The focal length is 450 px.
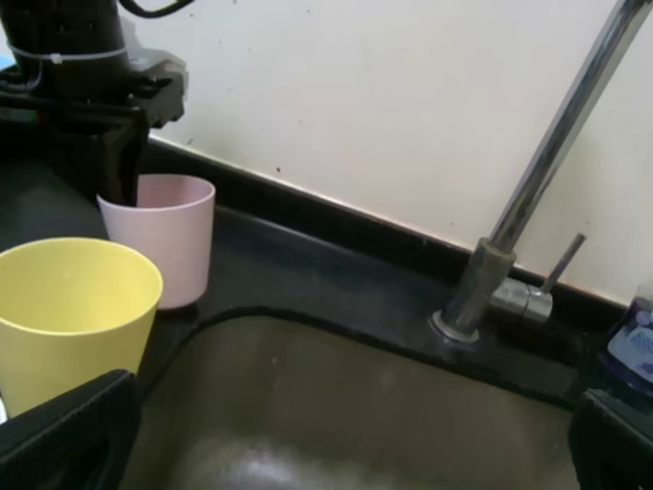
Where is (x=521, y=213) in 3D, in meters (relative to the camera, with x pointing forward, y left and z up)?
(0.371, -0.168, 0.027)

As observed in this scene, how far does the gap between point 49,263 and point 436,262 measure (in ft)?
1.25

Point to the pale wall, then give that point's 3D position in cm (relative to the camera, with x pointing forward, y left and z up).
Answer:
[399,110], at (46.0, -7.6, 13.9)

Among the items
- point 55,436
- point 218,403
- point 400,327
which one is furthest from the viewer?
point 400,327

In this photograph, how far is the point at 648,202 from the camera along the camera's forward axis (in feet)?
1.49

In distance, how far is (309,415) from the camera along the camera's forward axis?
12.75 inches

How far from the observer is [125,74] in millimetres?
271

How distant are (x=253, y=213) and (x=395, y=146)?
0.581 ft

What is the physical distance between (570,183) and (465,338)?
204 millimetres

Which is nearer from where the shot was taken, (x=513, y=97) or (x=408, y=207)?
(x=513, y=97)

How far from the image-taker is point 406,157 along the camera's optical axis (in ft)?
1.57

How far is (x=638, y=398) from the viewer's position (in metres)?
0.42

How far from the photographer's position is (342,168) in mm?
496

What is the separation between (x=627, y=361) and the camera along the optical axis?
0.45 meters

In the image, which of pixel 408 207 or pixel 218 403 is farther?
pixel 408 207

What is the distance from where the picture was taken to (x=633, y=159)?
1.443 feet

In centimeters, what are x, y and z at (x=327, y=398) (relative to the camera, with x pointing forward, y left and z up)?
(34.8, -0.1, -12.0)

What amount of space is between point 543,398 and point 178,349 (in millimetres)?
317
